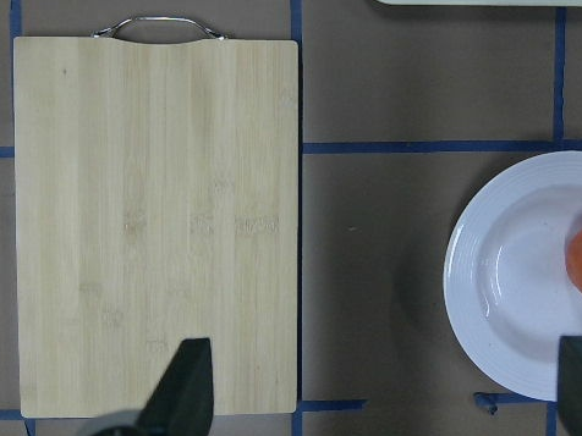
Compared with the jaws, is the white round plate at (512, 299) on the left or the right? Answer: right
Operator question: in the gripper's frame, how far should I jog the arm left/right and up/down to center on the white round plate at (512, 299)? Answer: 151 millimetres to the right, 121 millimetres down
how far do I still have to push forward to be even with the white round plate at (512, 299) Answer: 352 millimetres
